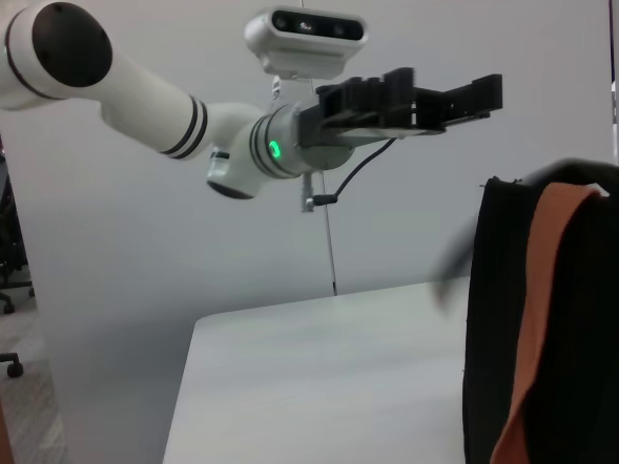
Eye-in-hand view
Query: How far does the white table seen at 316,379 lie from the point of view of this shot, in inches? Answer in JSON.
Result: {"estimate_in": 24.4}
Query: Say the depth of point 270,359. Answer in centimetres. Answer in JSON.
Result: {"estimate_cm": 68.1}
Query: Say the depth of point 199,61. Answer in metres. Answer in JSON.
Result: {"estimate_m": 0.817}
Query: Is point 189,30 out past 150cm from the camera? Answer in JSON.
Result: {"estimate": false}
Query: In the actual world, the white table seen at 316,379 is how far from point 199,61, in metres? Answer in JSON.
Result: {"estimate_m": 0.438}
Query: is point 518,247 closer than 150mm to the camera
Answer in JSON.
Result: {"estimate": false}
